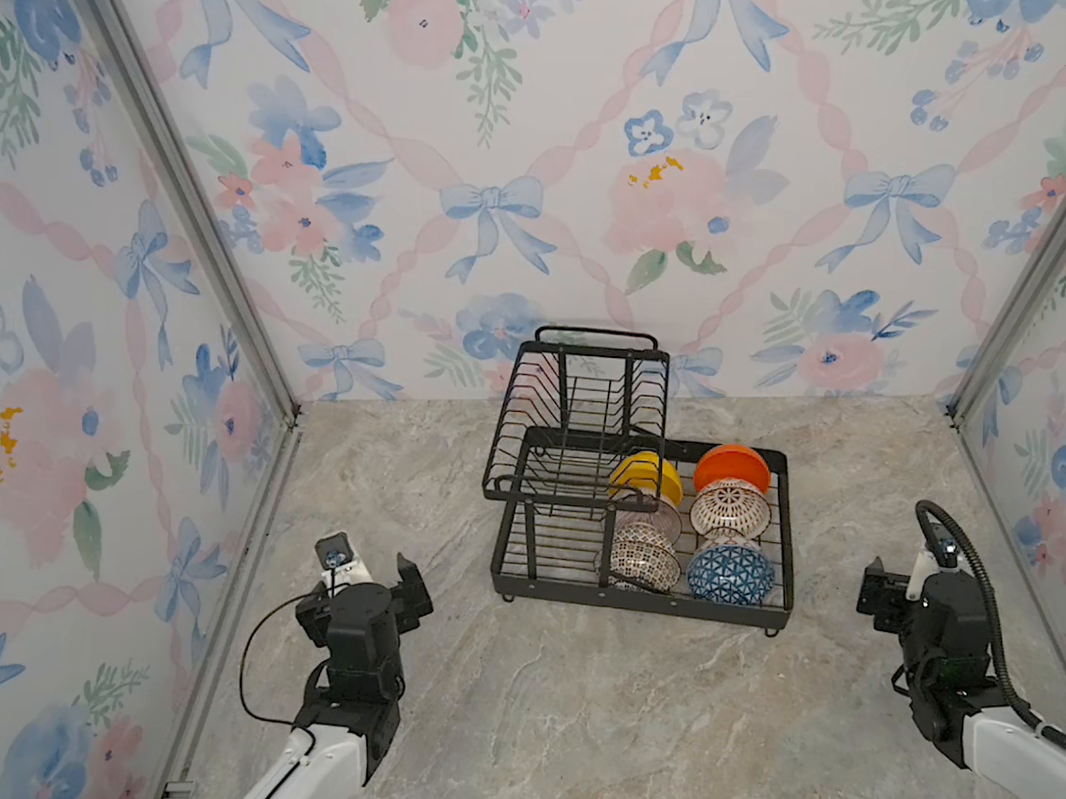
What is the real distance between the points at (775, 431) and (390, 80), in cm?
77.4
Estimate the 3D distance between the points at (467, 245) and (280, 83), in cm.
29.7
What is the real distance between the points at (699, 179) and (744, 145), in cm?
7.1
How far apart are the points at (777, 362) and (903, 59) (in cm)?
47.3
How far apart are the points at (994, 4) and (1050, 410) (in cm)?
54.8
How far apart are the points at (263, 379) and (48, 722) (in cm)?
62.3
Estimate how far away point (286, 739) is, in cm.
59.7
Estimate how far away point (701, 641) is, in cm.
96.0
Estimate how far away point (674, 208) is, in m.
0.995
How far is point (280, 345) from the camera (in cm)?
116.4
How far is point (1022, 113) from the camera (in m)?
0.890
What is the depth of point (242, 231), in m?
1.005
